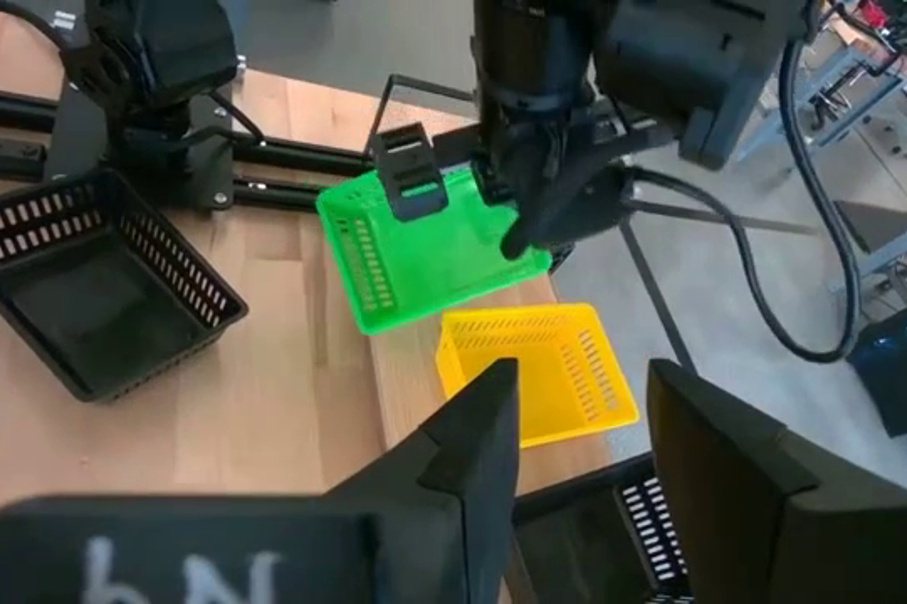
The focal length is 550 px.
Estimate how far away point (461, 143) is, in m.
0.334
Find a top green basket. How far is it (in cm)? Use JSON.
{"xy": [419, 265], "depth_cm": 44.8}
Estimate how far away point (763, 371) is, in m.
2.207
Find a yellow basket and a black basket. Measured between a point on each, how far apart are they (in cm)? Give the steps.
Yellow basket: pixel (576, 401), depth ≈ 48.2 cm
Black basket: pixel (116, 302), depth ≈ 40.3 cm
Gap in the image plane ≈ 36.3 cm
Depth gap = 48.2 - 40.3 = 7.9 cm
Total distance = √(gap in the image plane² + depth gap²) = √(36.3² + 7.9²) = 37.1 cm
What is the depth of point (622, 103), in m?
0.248
